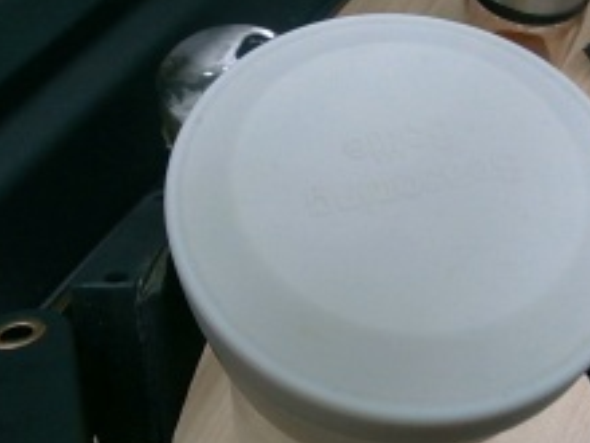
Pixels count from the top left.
distance from camera to the point at x=266, y=60 in inches? 3.5 inches
What's the depth of the point at x=449, y=95 in this frame in inches? 3.3 inches
I'm wondering how far the point at x=427, y=92 is from the point at x=266, y=60. Use inches. 1.0 inches
Can you tell how far the point at x=288, y=269 is from the camera in inches? 2.9 inches
